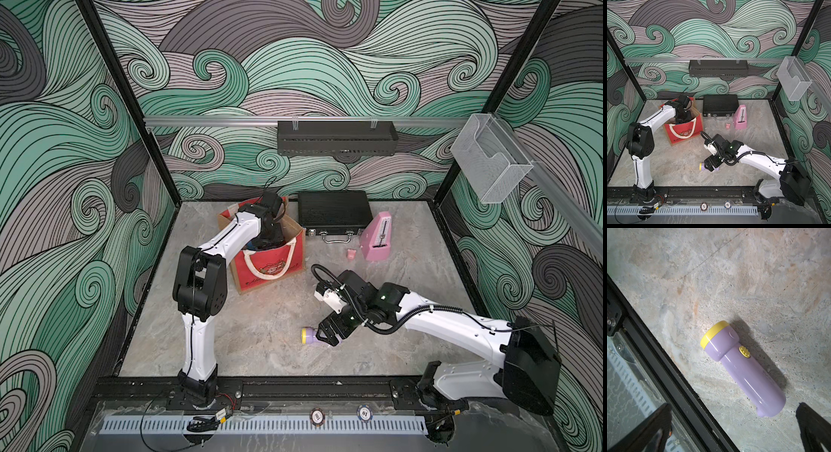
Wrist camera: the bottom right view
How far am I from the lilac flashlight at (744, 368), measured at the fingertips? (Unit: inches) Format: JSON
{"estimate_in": 2.2}
